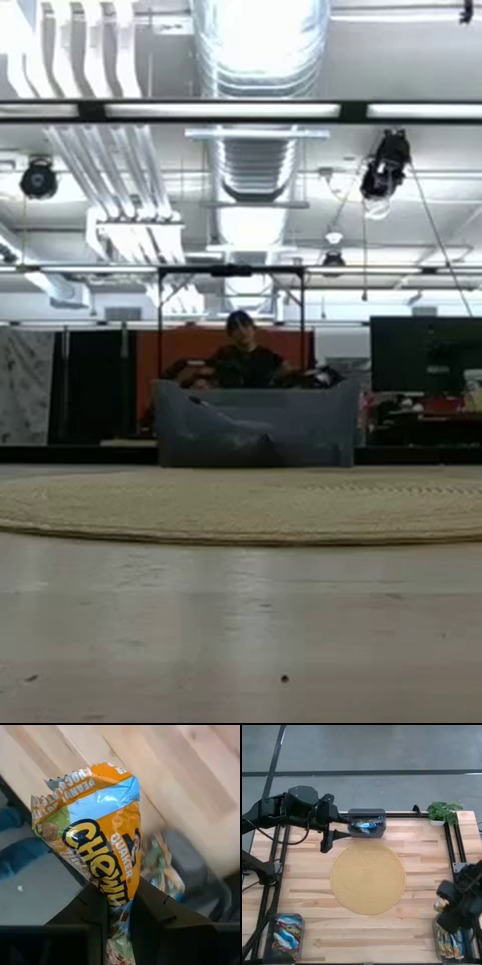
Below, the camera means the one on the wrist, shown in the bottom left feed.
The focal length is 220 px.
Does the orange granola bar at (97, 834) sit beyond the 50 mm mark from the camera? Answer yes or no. yes
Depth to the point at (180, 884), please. Estimated at 352 mm.
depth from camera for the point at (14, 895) Its depth is about 1476 mm.
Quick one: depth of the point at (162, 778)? 341 mm.
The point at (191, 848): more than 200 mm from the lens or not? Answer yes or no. yes
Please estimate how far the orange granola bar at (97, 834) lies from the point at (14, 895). It's about 1631 mm.
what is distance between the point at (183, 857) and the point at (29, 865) roughly 918 mm
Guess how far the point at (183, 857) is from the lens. About 369 mm from the camera.
